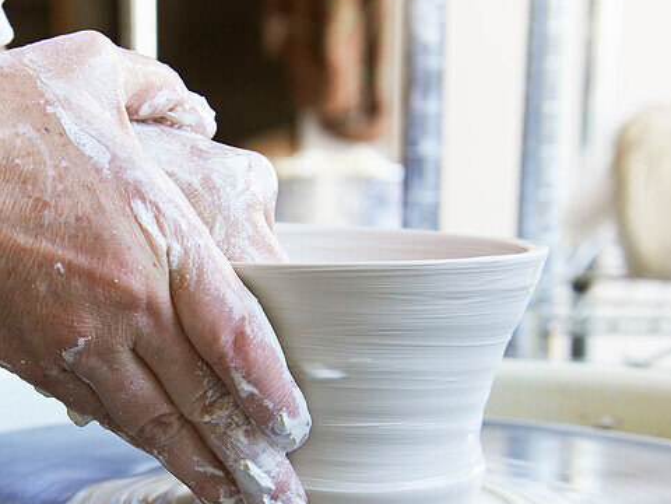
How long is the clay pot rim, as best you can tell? 4.1 in
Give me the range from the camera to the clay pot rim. 22.3 in
